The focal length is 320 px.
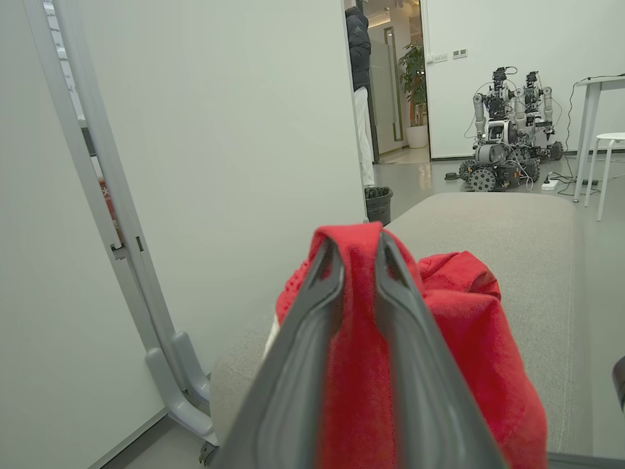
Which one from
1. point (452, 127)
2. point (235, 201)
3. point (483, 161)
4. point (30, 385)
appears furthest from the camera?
point (452, 127)

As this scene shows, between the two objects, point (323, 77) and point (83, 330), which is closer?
point (83, 330)

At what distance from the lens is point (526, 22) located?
280.5cm

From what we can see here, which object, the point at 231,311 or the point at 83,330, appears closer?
the point at 83,330

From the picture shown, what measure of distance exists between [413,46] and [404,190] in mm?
2111

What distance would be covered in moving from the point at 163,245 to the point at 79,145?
0.264 m

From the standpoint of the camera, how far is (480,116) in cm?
247.3

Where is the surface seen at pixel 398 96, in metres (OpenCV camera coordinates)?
(1.140, -1.833, 4.063)

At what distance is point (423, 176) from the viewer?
10.958 feet

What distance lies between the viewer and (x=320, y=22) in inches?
45.59

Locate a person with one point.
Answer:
[360, 66]

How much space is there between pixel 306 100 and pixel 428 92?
125.04 inches

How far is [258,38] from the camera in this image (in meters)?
0.952

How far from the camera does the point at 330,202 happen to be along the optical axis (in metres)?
1.288

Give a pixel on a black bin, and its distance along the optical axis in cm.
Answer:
[379,201], 159.3 cm

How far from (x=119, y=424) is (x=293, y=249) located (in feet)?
2.139

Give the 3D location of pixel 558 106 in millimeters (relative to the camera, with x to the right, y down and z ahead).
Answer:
(2466, -1287, 2866)

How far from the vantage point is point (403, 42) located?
3841mm

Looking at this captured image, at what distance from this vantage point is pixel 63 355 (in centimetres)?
65.9
